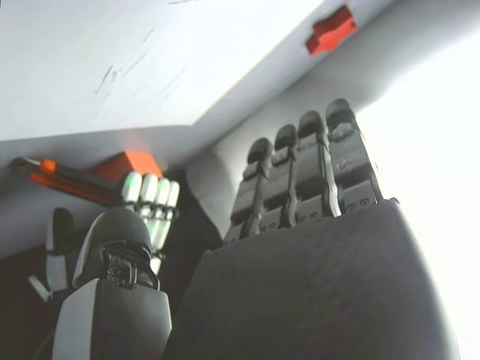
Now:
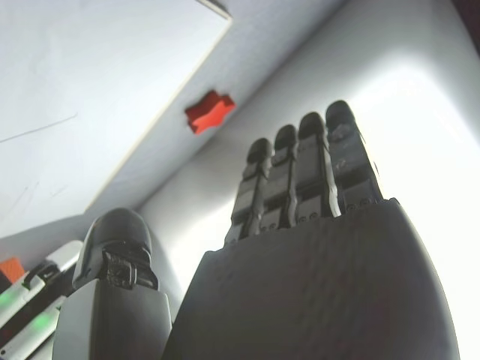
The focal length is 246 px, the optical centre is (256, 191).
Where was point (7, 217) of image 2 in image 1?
[153, 102]
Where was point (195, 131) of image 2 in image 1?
[311, 52]
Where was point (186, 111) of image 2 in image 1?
[314, 26]
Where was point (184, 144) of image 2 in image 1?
[288, 70]
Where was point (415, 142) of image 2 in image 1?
out of view
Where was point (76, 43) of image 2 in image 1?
out of view
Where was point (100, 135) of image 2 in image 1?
[257, 27]
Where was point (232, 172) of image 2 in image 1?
[321, 110]
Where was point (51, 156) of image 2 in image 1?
[218, 37]
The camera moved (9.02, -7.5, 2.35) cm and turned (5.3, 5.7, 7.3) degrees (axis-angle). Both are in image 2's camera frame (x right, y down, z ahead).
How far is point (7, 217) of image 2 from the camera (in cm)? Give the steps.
In image 1: (153, 102)
Lens distortion: too large to triangulate
Depth by eye ~ 22.0 cm
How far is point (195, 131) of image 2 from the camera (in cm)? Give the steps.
In image 1: (311, 52)
Lens distortion: small
With the camera's turn undone = (311, 52) rotated by (-5.3, -5.7, -7.3) degrees = (268, 78)
Shift in x = 268 - 195 = 73 px
Pixels from centre = 268 - 256 = 12 px
Depth = (focal length * move right - pixels from centre * move ahead) / shift = (246 * 9.02 - 12 * 2.35) / 73 = (2218.92 - 28.2) / 73 = 2190.72 / 73 = 30.0 cm
